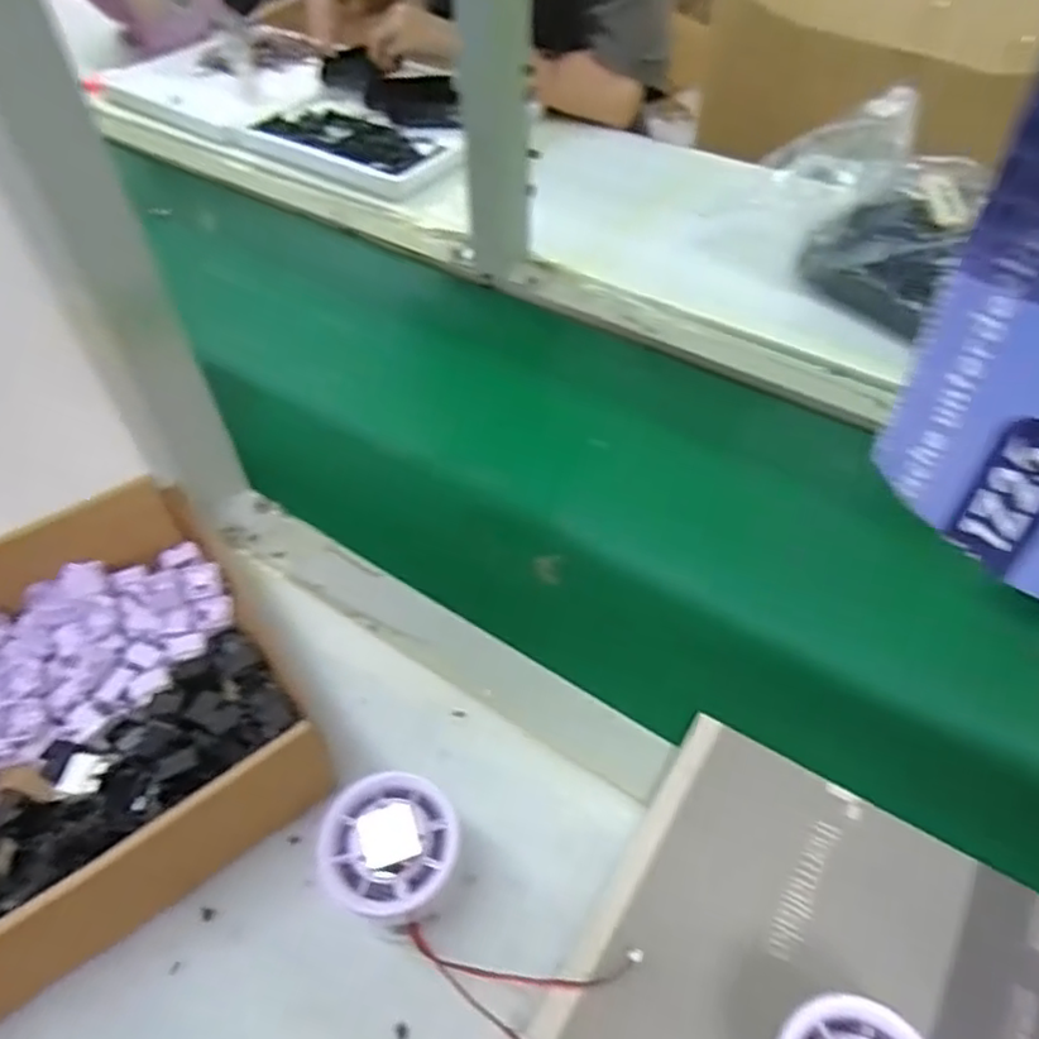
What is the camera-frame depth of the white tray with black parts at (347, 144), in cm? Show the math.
Edge pixels: (235, 134), (461, 161)
Real size across the line of sight ≈ 26.3 cm
Size in the image = √((461 − 235)² + (161 − 134)²) = 228 px
Focal length ≈ 760 px
Distance = focal length × real size / size in the image = 760 × 26.3 / 228 = 87.7 cm
